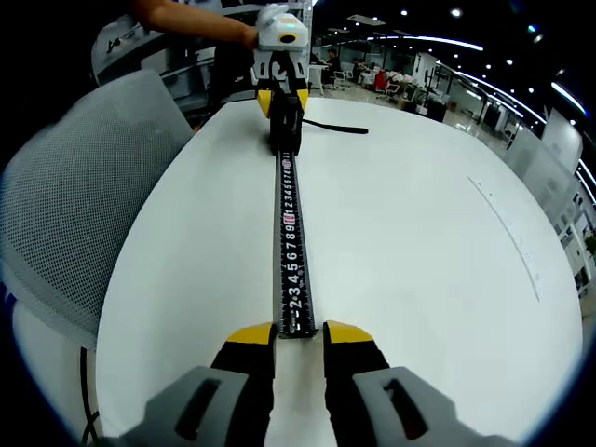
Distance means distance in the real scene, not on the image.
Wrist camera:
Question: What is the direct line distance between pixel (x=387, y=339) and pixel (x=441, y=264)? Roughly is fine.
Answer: 10 cm

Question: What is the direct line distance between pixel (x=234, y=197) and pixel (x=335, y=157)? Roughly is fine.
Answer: 16 cm

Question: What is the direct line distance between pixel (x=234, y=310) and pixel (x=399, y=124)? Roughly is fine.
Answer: 57 cm

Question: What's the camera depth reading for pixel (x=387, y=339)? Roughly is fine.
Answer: 12 cm

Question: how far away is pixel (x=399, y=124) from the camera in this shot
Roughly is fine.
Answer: 44 cm

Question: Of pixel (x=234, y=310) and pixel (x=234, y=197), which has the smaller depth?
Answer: pixel (x=234, y=310)

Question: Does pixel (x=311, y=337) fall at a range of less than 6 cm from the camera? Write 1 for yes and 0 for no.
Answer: 0

